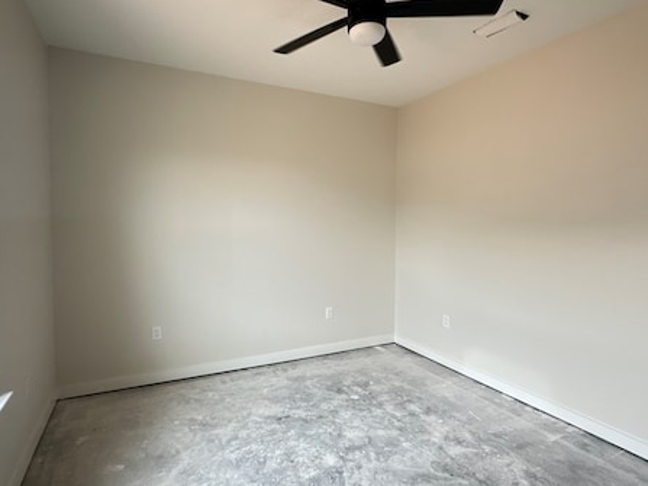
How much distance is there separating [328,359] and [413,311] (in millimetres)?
1051

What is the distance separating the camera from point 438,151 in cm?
370

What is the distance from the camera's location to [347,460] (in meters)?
2.17

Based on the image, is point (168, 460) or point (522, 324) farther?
point (522, 324)

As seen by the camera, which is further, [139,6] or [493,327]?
[493,327]

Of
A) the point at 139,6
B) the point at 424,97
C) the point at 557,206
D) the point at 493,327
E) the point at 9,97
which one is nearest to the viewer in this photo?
the point at 9,97

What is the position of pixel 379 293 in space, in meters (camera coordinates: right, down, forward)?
(0.61, 0.56, 4.20)

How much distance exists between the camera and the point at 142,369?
309 centimetres

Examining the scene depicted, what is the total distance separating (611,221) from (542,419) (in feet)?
4.68

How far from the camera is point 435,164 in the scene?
3741 millimetres

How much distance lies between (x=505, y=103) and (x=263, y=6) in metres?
2.01

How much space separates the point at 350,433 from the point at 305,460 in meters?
0.41

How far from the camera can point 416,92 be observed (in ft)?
12.2

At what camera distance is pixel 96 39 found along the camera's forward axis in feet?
8.53

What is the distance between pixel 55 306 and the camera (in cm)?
279

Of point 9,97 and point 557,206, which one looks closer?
point 9,97

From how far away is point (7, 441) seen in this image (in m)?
1.74

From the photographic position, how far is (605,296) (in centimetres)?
245

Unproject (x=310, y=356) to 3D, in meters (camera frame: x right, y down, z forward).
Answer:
(-0.14, 1.15, 3.81)

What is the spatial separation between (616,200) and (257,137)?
9.06 feet

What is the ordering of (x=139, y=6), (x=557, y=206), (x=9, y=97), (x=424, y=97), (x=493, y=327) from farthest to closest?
(x=424, y=97), (x=493, y=327), (x=557, y=206), (x=139, y=6), (x=9, y=97)

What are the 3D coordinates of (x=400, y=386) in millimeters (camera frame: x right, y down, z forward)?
(641, 1201, 3167)

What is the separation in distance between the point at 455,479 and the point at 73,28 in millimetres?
3616
